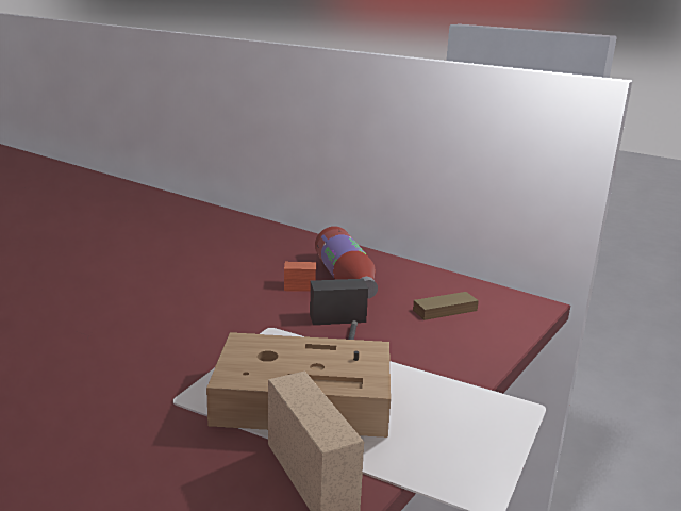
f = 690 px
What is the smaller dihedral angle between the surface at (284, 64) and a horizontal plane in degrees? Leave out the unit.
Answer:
90
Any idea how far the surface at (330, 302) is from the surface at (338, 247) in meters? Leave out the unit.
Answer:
0.15
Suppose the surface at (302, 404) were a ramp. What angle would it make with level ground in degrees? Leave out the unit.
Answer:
0
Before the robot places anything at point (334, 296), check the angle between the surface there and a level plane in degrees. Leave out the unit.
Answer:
90
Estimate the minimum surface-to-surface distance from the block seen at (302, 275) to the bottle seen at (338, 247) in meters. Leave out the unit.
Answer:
0.02
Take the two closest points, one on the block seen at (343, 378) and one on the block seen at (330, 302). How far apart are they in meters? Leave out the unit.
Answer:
0.12
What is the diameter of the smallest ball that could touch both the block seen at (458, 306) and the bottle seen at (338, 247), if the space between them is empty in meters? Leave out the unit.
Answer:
0.05
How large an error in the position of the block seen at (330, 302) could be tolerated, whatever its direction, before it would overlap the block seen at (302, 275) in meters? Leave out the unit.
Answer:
0.07
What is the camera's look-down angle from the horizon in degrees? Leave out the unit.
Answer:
22
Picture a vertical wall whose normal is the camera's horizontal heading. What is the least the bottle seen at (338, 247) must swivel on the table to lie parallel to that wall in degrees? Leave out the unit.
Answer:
73
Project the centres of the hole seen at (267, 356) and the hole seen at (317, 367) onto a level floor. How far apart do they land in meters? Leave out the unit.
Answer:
0.06
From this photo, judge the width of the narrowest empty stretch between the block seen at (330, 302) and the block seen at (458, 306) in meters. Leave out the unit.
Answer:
0.08
